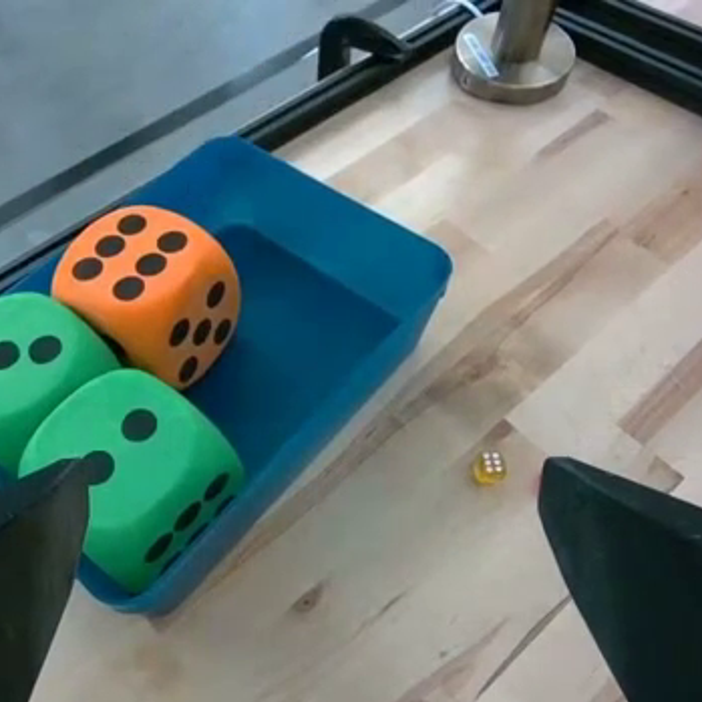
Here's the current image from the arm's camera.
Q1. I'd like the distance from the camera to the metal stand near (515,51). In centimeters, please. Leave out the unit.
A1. 52.5

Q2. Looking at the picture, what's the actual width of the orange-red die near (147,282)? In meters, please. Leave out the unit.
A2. 0.102

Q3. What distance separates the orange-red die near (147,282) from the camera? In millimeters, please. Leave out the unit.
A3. 340

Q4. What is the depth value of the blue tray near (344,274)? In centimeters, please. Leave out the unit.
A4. 43.1

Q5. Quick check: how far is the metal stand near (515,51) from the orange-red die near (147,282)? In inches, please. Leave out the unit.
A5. 15.3

